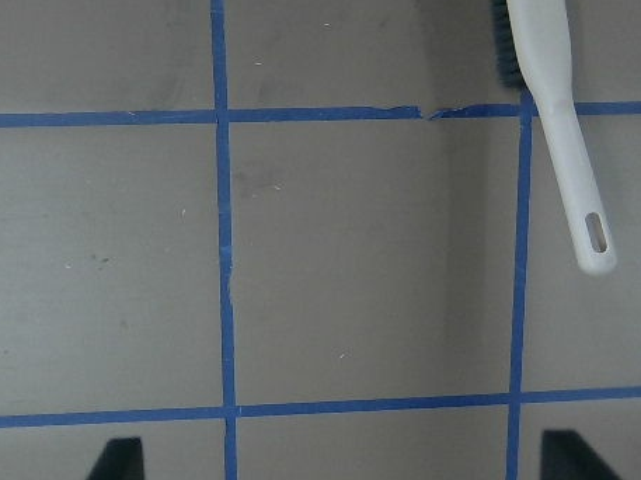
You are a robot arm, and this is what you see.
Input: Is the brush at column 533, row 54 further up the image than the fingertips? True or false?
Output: true
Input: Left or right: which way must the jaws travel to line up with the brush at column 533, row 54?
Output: right
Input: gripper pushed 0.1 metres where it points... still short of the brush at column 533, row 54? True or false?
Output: true
